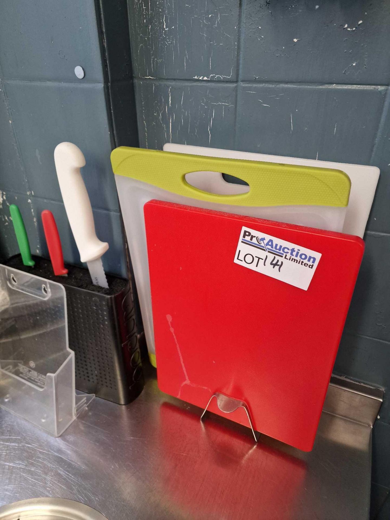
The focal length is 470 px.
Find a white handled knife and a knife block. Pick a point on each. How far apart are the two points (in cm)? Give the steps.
White handled knife: pixel (80, 209), depth ≈ 56.6 cm
Knife block: pixel (98, 332), depth ≈ 61.2 cm
Gap across the image ≈ 15.7 cm
Depth gap = 61.2 − 56.6 = 4.6 cm
Total distance = √(gap across the image² + depth gap²) = √(15.7² + 4.6²) = 16.4 cm
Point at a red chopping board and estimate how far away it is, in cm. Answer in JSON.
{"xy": [248, 312], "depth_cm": 52.4}
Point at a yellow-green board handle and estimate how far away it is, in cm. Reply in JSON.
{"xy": [248, 171], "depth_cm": 48.6}
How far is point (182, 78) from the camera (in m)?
0.560
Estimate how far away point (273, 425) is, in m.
0.578
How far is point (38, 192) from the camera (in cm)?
65.4
